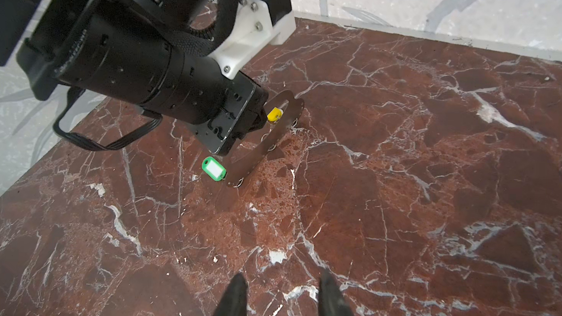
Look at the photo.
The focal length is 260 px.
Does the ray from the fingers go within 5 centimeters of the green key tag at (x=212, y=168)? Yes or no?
no
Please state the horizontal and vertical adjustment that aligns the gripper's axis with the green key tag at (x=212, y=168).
left: 0.078 meters / down: 0.089 meters
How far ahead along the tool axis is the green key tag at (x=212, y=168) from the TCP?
0.209 meters
